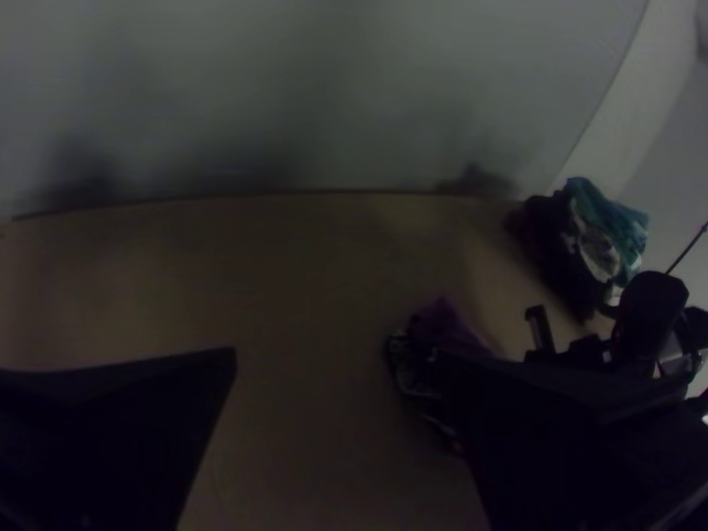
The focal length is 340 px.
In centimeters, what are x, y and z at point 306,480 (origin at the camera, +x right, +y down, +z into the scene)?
(-4.0, 19.0, 25.5)

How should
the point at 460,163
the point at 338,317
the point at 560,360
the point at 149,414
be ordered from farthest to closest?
the point at 460,163, the point at 338,317, the point at 560,360, the point at 149,414

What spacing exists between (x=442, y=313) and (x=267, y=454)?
0.277m

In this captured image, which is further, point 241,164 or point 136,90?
point 241,164

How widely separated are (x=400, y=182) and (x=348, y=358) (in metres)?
0.547

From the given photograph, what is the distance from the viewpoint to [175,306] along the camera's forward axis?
333 millimetres

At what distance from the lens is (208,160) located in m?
0.538

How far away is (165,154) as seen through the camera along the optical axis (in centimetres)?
48.6

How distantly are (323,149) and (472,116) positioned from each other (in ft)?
1.242

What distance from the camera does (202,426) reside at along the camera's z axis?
8.1cm

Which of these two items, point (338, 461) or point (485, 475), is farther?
point (338, 461)

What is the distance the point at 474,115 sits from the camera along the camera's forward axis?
72.2cm

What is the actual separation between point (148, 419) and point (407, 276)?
1.458 feet

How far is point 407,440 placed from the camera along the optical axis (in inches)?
12.28

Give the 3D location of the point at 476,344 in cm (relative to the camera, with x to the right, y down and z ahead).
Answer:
(15.7, 10.0, 40.5)

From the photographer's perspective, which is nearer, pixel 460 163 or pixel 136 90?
pixel 136 90

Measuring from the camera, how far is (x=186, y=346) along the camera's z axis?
306 mm

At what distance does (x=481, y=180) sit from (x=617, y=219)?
45.6 cm

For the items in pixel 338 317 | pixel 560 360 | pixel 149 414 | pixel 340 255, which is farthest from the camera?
pixel 340 255

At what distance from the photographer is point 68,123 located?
0.344 m

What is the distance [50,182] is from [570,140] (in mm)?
1440

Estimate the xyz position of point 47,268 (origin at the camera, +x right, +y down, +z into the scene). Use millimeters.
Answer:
(-376, 2, 291)

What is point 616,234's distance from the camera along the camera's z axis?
1.710 ft
